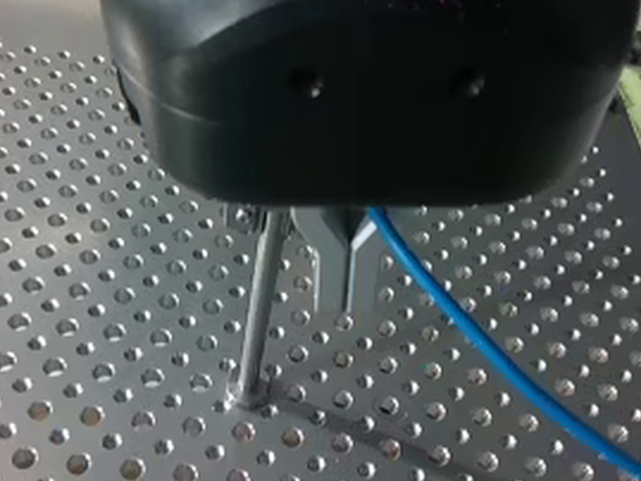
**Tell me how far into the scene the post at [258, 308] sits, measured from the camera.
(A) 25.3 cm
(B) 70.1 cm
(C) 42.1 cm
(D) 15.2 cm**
A

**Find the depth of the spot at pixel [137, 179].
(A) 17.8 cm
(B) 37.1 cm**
B

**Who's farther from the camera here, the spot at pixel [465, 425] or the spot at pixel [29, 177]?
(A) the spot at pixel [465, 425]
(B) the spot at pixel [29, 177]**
B

